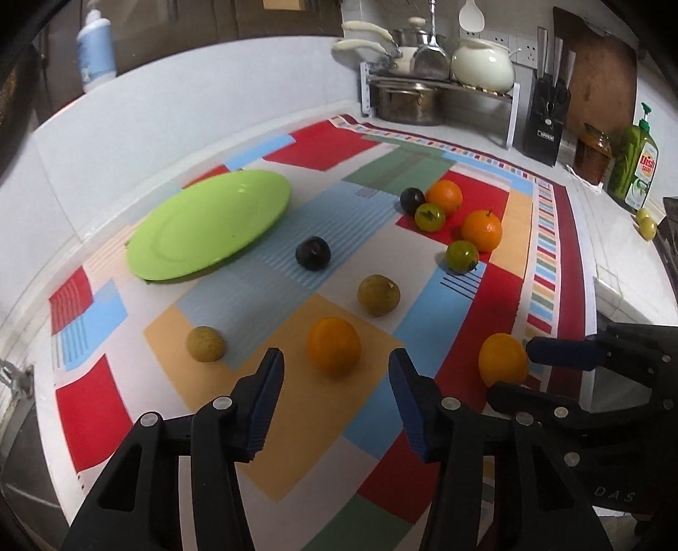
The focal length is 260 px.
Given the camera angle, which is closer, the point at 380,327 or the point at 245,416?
the point at 245,416

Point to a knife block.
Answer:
(547,123)

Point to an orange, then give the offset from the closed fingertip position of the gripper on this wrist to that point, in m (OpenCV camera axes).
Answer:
(334, 346), offset (-0.001, -0.003, 0.007)

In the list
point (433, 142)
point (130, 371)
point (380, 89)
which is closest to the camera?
point (130, 371)

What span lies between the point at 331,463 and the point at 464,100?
86.6cm

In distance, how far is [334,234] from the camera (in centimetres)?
24.6

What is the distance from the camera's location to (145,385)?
0.150 meters

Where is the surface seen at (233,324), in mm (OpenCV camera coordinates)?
(-77, 27, 184)

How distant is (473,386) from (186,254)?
28.3cm

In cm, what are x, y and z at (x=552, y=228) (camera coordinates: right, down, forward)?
(27.4, -7.4, 23.8)

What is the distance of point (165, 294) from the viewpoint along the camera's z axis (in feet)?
0.695

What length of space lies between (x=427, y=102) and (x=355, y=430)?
0.670m

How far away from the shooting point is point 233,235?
250mm

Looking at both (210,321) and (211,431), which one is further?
(210,321)

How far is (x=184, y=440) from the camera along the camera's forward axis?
0.060m

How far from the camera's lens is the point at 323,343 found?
13.9cm

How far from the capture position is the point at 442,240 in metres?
0.230

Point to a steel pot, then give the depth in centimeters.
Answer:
(407, 104), 49.7 centimeters

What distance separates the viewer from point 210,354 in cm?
15.3

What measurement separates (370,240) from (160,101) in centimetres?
38.2

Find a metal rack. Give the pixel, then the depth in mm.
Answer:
[441, 85], 422 mm
